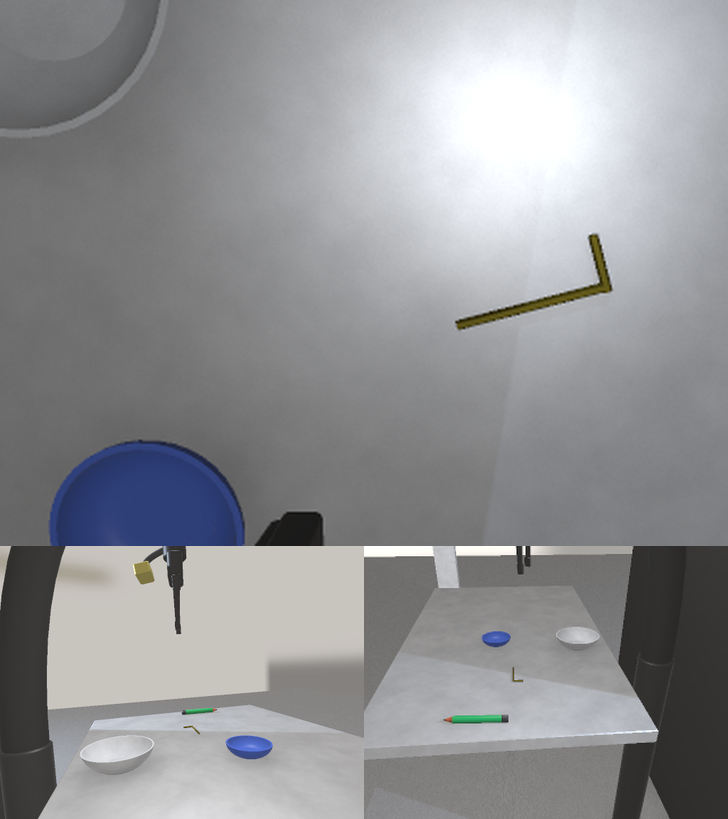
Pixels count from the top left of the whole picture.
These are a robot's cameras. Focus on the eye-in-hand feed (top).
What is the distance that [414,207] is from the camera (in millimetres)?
380

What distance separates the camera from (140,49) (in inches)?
14.17

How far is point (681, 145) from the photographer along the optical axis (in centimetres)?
35.7

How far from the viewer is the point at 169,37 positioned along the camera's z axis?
1.245ft

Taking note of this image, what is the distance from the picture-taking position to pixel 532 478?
1.312 feet

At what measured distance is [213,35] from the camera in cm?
37.6

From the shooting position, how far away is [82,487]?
417 millimetres

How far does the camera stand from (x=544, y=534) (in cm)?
40.5
